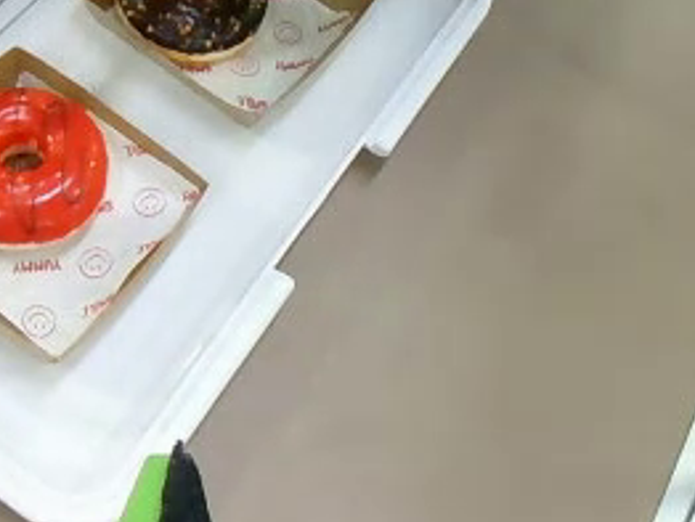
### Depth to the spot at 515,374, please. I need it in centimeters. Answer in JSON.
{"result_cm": 53.9}

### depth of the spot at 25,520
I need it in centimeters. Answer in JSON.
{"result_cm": 44.2}

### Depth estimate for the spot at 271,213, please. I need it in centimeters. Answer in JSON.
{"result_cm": 52.8}

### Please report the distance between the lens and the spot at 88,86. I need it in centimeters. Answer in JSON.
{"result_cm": 52.8}

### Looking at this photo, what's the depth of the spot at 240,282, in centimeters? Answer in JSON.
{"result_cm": 50.6}

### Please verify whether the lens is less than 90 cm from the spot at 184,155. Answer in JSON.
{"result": true}

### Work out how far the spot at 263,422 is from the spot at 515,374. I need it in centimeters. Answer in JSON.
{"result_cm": 14.7}

